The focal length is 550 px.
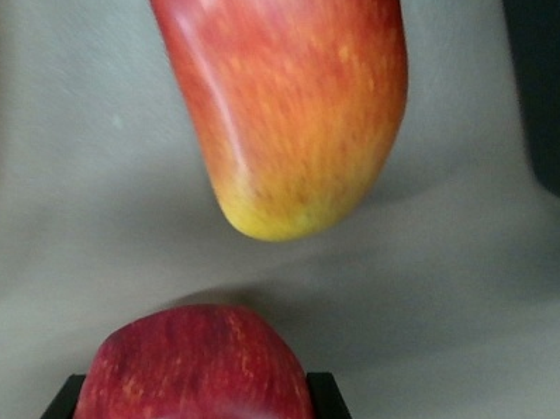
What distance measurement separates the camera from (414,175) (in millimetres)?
185

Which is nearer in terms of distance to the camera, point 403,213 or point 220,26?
point 220,26

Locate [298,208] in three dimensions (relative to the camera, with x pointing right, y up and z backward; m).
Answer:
(0.005, 0.000, -0.143)

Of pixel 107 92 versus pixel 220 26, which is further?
pixel 107 92

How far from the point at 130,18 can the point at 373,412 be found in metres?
0.161

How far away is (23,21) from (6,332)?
109mm

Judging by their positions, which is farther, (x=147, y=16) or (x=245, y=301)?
(x=245, y=301)

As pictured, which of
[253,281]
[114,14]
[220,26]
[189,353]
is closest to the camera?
[220,26]

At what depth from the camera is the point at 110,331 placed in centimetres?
19.2

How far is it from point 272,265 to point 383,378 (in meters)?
0.059

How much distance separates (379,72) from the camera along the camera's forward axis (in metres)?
0.132

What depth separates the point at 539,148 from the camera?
0.601ft

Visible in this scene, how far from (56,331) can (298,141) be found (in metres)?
0.119

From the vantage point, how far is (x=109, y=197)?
182 mm

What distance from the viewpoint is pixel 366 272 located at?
0.629 feet

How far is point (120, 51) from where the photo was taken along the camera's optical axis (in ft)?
0.563

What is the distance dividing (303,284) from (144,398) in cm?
7.5

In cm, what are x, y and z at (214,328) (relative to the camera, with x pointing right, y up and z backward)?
(-1.9, -3.4, -15.8)

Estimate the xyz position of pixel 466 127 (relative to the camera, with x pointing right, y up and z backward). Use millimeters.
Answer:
(61, 27, -183)

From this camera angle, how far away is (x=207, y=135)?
0.141 meters

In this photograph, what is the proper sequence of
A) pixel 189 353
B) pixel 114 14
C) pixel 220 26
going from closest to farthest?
1. pixel 220 26
2. pixel 189 353
3. pixel 114 14

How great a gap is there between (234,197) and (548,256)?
116 millimetres

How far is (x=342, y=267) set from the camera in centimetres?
19.1
